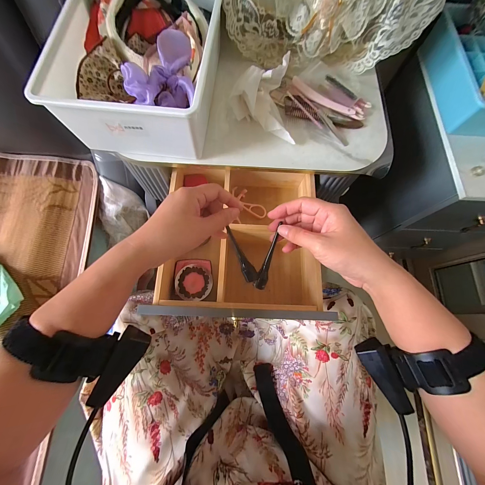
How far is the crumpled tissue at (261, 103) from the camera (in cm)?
35.4
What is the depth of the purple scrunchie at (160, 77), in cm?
30.1
